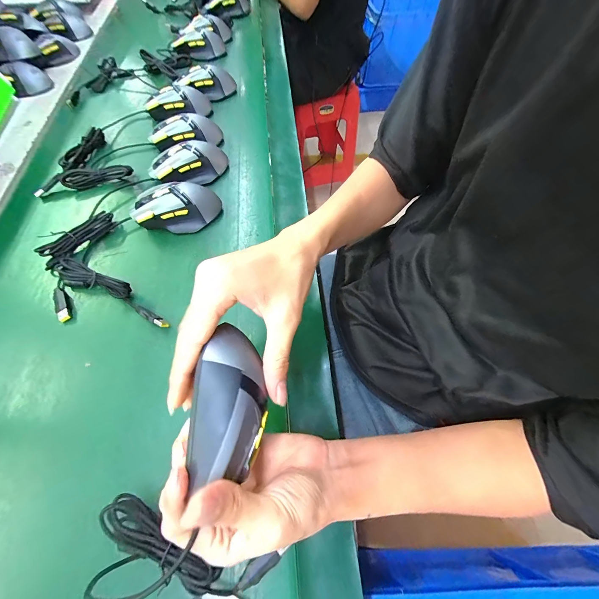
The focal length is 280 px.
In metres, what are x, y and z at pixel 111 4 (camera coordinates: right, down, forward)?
(-0.519, -0.814, 0.760)

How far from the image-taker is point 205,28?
633 mm

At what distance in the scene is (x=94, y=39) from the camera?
0.645m

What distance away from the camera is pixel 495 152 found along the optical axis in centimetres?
19.2

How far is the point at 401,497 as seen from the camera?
219 mm

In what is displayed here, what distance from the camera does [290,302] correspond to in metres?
0.199

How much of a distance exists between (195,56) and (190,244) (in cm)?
52.3

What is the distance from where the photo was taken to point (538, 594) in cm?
34.0

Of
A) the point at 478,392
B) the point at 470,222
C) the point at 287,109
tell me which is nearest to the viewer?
the point at 470,222

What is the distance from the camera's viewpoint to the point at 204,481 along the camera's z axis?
15.4 centimetres

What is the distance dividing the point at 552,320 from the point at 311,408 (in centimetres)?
21.7

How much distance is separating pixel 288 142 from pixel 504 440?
0.515 m

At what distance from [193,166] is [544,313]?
0.460 metres

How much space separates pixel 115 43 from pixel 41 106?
0.283m

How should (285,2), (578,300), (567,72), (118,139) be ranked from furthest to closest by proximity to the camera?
(285,2) → (118,139) → (578,300) → (567,72)

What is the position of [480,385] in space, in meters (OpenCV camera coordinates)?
(0.187, 0.089, 0.286)

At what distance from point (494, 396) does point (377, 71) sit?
2017 millimetres

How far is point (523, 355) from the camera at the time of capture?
0.828 feet

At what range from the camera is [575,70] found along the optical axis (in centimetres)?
14.3

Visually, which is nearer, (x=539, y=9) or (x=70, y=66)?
(x=539, y=9)

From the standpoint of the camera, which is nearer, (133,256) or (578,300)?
(578,300)

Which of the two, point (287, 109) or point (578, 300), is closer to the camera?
point (578, 300)

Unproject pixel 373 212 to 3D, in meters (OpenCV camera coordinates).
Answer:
(0.087, -0.101, 0.321)
